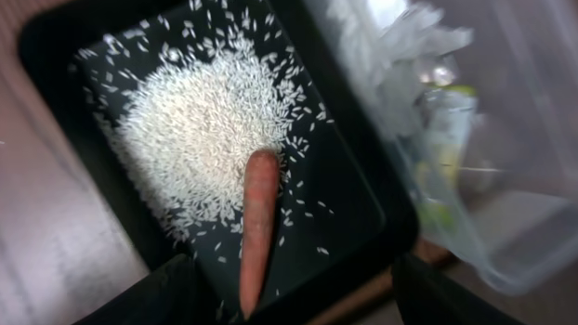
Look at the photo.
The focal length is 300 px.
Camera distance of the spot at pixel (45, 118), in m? 0.23 m
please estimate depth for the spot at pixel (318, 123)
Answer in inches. 10 in
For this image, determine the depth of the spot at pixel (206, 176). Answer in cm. 24 cm
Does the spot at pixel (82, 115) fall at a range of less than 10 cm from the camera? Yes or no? No
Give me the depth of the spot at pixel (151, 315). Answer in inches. 3 in
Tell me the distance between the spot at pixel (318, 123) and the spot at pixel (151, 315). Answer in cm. 21 cm
